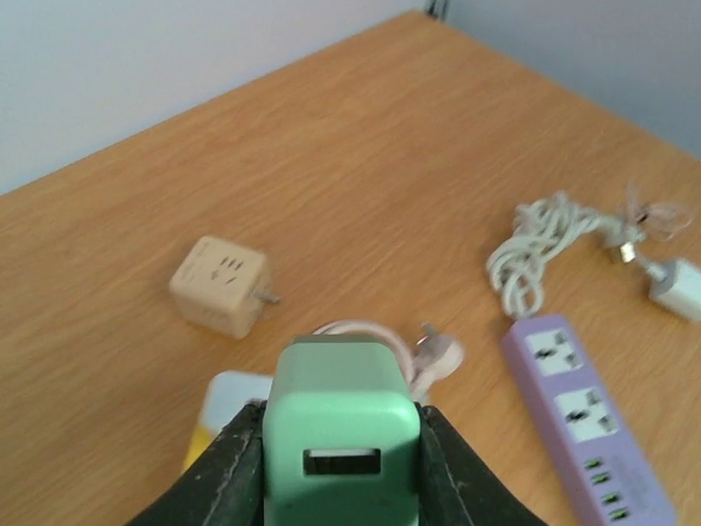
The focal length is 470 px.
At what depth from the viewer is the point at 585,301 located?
428 millimetres

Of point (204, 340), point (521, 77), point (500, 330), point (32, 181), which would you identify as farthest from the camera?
point (521, 77)

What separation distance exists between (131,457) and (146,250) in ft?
0.609

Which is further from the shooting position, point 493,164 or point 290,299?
point 493,164

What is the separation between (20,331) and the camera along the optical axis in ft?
1.223

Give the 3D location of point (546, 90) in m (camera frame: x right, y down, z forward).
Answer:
(0.260, -0.229, 0.624)

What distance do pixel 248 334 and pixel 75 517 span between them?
0.169 m

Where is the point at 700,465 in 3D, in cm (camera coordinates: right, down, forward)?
(25.9, 15.0, 34.9)

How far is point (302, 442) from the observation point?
7.4cm

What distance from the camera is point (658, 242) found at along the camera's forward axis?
47.8 cm

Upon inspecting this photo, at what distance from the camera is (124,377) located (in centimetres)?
35.8

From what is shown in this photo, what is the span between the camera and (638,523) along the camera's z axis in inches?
11.63

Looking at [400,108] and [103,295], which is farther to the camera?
[400,108]

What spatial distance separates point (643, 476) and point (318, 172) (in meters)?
0.382

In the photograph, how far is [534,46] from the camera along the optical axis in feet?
2.236

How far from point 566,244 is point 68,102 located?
497mm

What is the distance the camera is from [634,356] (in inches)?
15.69

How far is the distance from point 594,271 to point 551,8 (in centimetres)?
40.4

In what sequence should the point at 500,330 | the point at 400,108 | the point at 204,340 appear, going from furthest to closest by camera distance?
1. the point at 400,108
2. the point at 500,330
3. the point at 204,340

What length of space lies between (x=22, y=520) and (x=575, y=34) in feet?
2.557

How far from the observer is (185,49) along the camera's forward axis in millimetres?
507

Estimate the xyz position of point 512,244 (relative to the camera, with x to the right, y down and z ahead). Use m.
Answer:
(0.144, -0.016, 0.419)

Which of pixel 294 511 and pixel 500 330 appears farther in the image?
pixel 500 330
